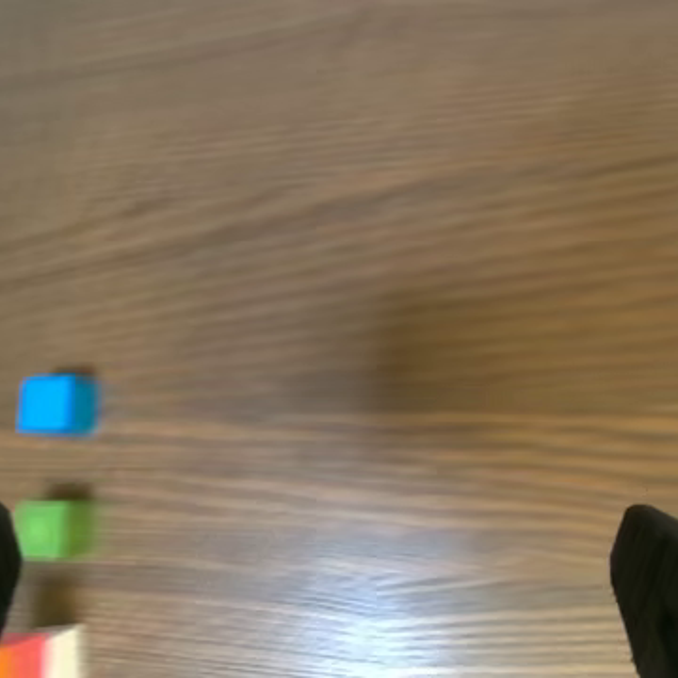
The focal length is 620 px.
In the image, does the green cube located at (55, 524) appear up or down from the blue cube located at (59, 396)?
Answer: Down.
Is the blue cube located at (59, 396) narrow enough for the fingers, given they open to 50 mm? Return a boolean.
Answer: True
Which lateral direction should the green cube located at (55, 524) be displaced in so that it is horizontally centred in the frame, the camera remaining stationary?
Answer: Right.
